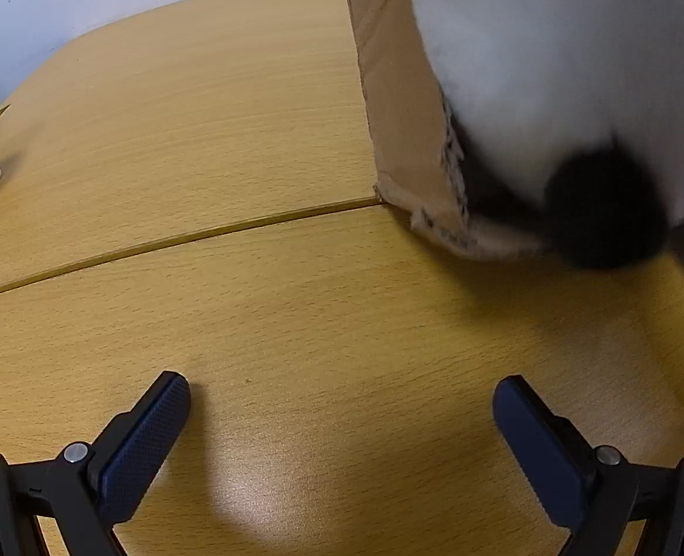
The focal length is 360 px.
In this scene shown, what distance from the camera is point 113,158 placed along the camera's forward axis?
18.8 centimetres

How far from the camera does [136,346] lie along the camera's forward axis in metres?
0.122

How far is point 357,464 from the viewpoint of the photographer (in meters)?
0.102

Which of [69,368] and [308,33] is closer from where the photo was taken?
[69,368]

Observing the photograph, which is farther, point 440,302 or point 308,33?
point 308,33

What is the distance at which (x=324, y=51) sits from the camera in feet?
0.906

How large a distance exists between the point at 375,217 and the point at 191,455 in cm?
12.3

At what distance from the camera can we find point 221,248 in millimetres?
149

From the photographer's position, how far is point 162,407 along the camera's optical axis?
0.289 feet

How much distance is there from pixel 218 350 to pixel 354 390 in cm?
5.1

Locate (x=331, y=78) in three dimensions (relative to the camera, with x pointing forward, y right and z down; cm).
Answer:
(24.0, -0.8, -15.0)

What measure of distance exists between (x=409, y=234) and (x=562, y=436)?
105 millimetres

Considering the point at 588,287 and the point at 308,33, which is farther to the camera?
the point at 308,33

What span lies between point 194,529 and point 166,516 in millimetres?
11

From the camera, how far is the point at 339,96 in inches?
8.74

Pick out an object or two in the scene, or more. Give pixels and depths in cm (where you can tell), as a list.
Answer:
- brown cardboard box [395,99]
- pale wooden desk [232,286]: 13.9 cm

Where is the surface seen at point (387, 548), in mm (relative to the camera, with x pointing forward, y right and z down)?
(87, 14, 83)

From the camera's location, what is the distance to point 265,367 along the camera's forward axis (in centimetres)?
12.0
